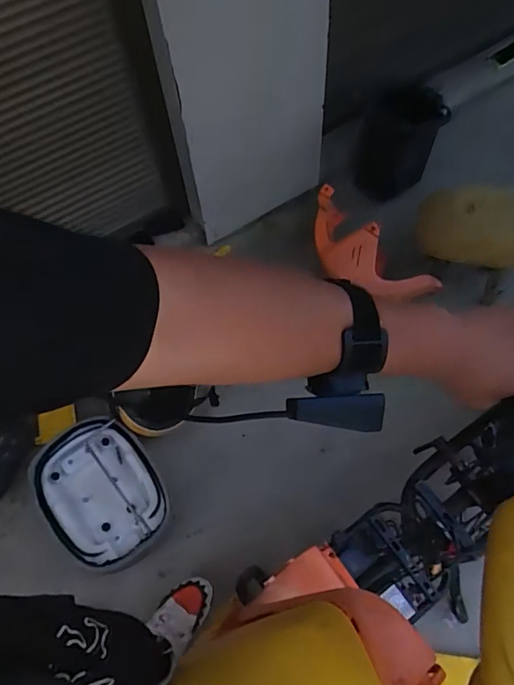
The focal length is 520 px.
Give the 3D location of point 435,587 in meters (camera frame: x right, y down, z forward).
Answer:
(0.351, 0.482, 0.991)

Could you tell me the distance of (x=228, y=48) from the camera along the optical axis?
1.08m

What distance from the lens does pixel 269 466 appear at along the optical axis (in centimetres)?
128.6

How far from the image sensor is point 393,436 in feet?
3.97

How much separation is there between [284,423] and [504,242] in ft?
2.56

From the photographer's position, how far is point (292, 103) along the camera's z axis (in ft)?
4.04

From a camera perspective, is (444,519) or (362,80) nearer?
(444,519)

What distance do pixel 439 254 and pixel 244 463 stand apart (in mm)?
827

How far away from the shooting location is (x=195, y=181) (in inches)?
55.85

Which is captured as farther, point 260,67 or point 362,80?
point 362,80

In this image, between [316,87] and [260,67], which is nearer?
[260,67]

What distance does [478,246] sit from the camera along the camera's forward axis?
1.44 m

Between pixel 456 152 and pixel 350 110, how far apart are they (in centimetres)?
50.4

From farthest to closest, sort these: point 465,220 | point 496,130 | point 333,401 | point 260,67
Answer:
point 496,130
point 465,220
point 260,67
point 333,401

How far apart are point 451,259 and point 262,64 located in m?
0.73

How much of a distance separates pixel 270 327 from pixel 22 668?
0.998 ft

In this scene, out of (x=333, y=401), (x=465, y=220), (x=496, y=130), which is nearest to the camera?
(x=333, y=401)

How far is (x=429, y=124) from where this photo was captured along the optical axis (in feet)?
4.87

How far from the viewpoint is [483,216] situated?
1418 millimetres

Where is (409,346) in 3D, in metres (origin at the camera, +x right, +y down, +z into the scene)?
(0.112, 0.003, 0.375)

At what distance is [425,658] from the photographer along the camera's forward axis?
42.0 centimetres

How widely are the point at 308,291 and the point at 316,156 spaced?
4.148 feet

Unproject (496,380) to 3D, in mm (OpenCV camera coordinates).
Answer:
(194, 31, 413)
